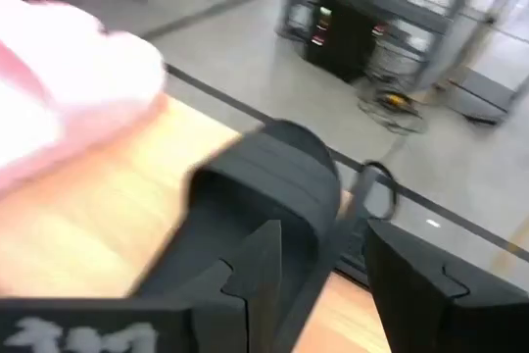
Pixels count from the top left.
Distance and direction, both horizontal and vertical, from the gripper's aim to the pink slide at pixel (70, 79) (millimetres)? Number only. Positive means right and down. (-163, -43)
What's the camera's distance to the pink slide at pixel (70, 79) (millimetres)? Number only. 217
